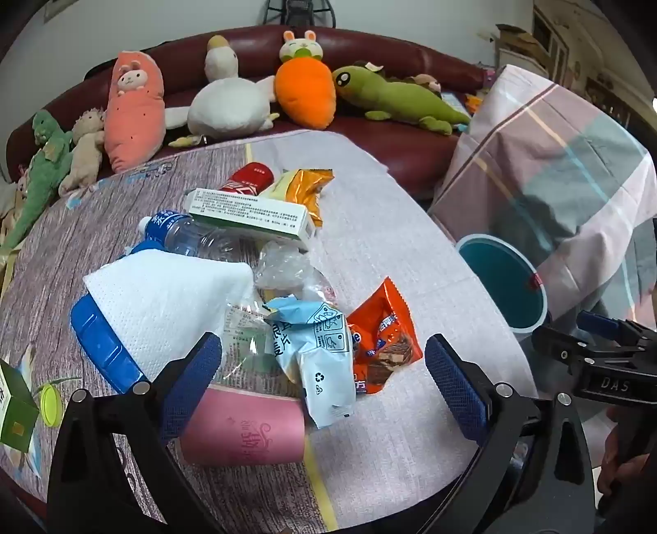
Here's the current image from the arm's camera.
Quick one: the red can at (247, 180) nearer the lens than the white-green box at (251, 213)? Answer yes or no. No.
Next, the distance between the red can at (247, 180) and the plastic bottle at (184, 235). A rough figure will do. Roughly 0.14 metres.
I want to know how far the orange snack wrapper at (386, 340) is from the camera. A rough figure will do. Roughly 0.18 metres.
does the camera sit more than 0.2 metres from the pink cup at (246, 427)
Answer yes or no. No.
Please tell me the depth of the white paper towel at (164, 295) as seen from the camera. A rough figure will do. Roughly 0.16 metres.
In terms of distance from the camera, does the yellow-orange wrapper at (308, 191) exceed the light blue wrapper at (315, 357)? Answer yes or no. Yes.
